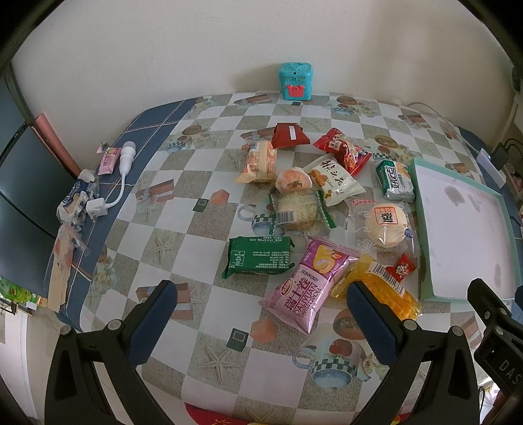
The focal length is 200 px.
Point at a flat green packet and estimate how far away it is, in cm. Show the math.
Location: (258, 257)
Edges: (227, 258), (290, 252)
Size in the image = √((290 - 227)² + (258 - 252)²) = 63 px
True size ≈ 7.2 cm
Distance = focal length · true size / size in the image = 200 · 7.2 / 63 = 22.9 cm
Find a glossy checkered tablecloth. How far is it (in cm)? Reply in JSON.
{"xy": [209, 304], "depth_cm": 22.8}
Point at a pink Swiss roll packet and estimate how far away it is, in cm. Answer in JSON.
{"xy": [305, 288], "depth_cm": 18.5}
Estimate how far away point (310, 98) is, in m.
0.425
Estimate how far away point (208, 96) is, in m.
0.503
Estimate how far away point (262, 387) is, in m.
0.169
